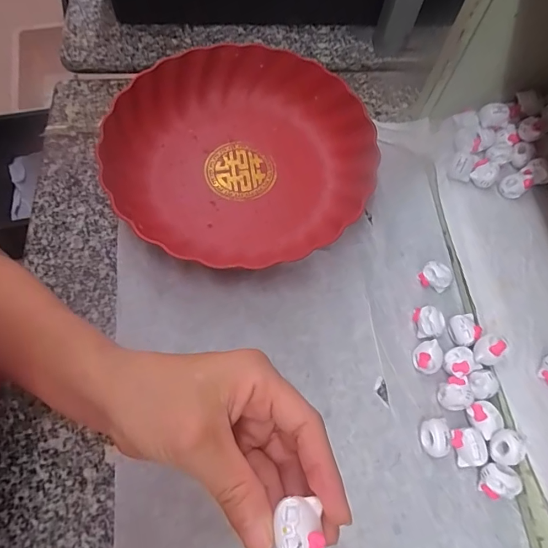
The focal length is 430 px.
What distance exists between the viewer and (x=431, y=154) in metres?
0.42

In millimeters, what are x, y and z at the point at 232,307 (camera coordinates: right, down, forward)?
(-36, 27, 362)

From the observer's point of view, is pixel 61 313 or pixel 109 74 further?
pixel 109 74

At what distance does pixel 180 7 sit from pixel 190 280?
12.57 inches

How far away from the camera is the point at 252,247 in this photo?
0.38 metres

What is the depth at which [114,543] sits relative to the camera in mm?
297

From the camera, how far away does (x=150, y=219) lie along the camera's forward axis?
1.281 ft

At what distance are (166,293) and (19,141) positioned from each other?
3.751ft

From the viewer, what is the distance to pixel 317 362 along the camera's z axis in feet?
1.16

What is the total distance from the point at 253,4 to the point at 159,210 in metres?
0.28

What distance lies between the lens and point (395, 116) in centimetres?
47.1

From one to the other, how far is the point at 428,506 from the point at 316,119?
1.174 feet

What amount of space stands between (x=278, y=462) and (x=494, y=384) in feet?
0.64

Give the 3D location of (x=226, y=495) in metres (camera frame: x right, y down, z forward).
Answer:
(-0.021, 0.094, 0.187)

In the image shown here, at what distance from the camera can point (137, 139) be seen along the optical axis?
0.40 metres

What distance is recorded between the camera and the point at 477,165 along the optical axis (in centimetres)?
39.9

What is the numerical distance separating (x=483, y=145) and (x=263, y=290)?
25.3 centimetres

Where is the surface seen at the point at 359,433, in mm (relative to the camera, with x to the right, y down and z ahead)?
(64, 120, 334)

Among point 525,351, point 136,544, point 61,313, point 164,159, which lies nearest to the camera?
point 61,313

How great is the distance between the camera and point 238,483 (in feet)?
0.62

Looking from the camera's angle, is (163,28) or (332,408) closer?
(332,408)

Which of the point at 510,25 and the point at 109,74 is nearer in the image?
the point at 510,25

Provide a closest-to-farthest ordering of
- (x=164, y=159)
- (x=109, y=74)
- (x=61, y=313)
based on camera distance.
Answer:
(x=61, y=313) < (x=164, y=159) < (x=109, y=74)
